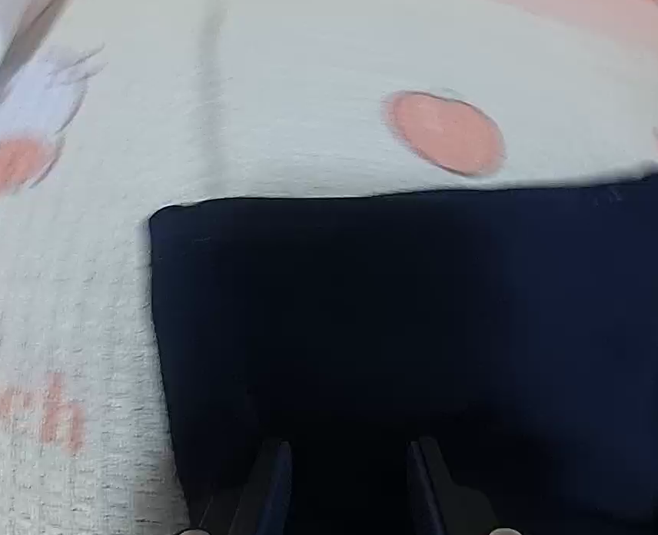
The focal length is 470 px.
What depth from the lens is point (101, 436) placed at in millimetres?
115

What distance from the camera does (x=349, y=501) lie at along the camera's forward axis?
119 millimetres

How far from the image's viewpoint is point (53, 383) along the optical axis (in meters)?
0.119

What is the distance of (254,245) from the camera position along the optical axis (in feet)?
0.489

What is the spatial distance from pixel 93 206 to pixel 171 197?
1.11 inches

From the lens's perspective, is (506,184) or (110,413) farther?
(506,184)

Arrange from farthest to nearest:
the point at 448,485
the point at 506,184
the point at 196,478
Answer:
1. the point at 506,184
2. the point at 196,478
3. the point at 448,485

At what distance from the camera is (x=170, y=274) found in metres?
0.142

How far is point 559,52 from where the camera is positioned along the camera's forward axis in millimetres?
273

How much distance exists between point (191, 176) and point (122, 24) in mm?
113

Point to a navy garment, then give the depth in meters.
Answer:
(448, 342), 0.145 meters

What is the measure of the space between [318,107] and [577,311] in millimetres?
131

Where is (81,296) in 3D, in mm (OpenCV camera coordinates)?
(-77, 7, 133)

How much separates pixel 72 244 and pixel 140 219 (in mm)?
25

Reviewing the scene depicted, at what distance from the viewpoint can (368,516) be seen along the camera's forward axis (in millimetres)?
117

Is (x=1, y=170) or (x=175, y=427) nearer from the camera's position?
(x=175, y=427)

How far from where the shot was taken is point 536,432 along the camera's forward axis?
137 millimetres

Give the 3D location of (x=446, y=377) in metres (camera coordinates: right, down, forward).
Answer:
(0.036, 0.033, 0.140)
